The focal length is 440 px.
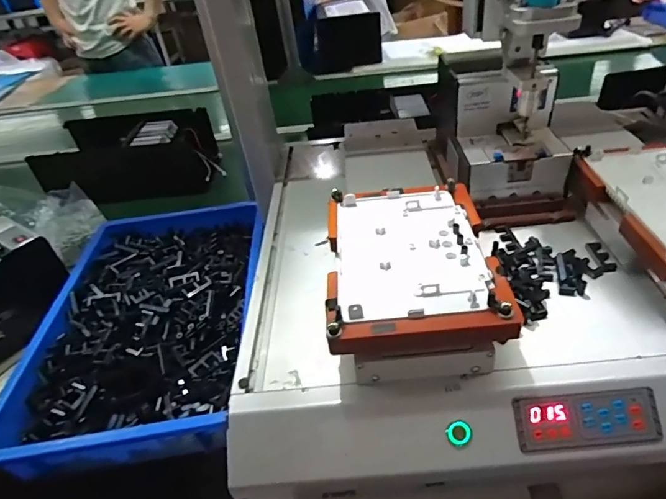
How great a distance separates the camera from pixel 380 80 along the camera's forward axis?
1649 mm

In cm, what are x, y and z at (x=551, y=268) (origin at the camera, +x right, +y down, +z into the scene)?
(23.8, 2.1, 46.6)

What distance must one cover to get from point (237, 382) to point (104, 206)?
0.791 metres

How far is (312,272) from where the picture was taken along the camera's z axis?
1.716 feet

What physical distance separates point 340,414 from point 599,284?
299 mm

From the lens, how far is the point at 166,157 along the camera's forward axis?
105.5cm

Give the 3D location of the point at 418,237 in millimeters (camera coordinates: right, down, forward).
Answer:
(87, -12, 445)

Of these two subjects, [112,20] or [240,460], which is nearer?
[240,460]

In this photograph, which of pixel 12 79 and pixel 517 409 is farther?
pixel 12 79

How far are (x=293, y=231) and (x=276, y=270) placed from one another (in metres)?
0.079

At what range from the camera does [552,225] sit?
53.5 centimetres

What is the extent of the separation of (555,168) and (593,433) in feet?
1.039

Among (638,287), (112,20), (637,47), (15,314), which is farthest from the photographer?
(112,20)

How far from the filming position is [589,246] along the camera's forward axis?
0.489 metres

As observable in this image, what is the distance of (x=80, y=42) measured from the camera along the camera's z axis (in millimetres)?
1914

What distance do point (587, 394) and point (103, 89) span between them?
7.133 feet

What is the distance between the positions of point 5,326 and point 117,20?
1647 mm

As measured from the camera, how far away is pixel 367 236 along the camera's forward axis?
45.4 cm

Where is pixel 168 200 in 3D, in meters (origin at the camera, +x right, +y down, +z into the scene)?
(-0.388, -0.117, 1.080)

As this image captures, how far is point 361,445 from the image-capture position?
0.374m

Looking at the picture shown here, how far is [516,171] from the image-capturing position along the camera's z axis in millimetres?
524

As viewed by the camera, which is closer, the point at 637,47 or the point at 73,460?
the point at 73,460

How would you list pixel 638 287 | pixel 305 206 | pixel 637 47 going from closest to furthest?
pixel 638 287
pixel 305 206
pixel 637 47
